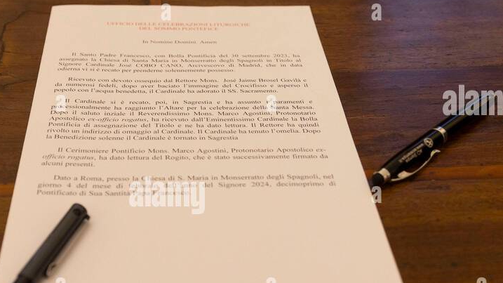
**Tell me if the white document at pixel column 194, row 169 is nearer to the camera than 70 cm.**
Yes

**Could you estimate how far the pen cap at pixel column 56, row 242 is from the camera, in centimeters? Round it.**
Roughly 40 cm

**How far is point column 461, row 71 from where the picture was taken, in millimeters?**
Roughly 521 mm

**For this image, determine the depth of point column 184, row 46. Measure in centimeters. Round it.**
Roughly 54 cm

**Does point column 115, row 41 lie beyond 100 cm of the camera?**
No

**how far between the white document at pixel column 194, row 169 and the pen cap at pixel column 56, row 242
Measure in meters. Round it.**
Roughly 0.10 m

